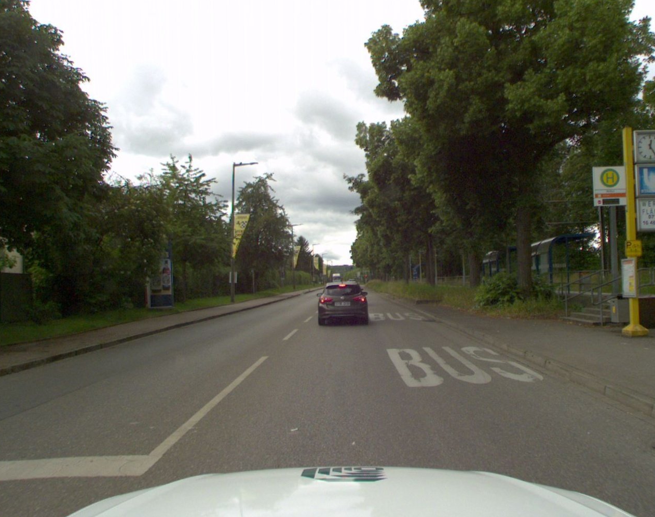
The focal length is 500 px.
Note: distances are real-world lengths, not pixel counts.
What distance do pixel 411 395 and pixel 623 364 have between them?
367cm

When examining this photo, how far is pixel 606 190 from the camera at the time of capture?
11627mm

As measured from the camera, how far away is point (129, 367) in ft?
33.0

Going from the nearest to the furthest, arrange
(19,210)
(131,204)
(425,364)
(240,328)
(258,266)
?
1. (425,364)
2. (19,210)
3. (240,328)
4. (131,204)
5. (258,266)

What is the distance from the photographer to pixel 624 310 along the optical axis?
12.2 meters

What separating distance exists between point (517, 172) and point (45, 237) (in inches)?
696

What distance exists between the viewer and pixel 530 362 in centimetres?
884

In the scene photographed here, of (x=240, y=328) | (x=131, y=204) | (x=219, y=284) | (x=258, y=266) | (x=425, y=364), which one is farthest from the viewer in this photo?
(x=258, y=266)

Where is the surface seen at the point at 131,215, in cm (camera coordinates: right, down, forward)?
(-848, -182, 2201)

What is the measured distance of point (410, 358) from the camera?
31.4ft

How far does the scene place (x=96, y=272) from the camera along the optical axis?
2171 centimetres

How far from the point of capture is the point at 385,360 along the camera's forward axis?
9425 millimetres

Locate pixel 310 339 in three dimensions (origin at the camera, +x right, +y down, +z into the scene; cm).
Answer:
(-46, 214, 1325)

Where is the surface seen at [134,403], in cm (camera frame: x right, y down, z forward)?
(-263, 194, 682)

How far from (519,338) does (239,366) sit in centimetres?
625

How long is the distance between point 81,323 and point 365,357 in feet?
44.6

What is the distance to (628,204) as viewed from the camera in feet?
37.8

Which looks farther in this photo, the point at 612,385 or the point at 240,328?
the point at 240,328

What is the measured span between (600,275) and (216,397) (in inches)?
563

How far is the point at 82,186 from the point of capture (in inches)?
622

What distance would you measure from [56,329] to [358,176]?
65.1 feet

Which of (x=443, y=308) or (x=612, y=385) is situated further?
(x=443, y=308)

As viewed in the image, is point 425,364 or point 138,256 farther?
point 138,256
